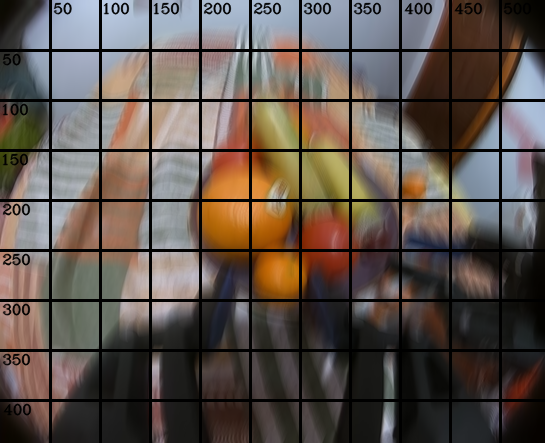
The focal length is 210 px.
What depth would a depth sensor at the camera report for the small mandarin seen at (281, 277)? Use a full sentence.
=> The small mandarin seen at (281, 277) lies at roughly 117 millimeters from the camera.
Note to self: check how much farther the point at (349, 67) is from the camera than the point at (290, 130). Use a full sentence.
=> The depth offset of the point at (349, 67) relative to the point at (290, 130) is 1066 millimeters.
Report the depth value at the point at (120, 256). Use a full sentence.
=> Looking through the camera, the point at (120, 256) is about 145 millimeters away.
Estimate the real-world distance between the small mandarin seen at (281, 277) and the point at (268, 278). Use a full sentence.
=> A straight line from the small mandarin seen at (281, 277) to the point at (268, 278) would be 8 millimeters long.
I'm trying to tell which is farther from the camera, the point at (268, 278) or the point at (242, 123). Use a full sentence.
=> Of the point at (268, 278) and the point at (242, 123), the one sitting further away is the point at (242, 123).
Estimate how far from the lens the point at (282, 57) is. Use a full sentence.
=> The camera sees the point at (282, 57) at a depth of 404 millimeters.
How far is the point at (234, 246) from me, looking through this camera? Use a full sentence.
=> The range from the camera to the point at (234, 246) is 124 millimeters.
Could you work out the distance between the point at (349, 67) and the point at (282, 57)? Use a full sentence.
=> A straight line from the point at (349, 67) to the point at (282, 57) would be 1253 millimeters long.
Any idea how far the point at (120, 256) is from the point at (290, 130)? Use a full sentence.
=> From the point at (120, 256) to the point at (290, 130) it is 179 millimeters.
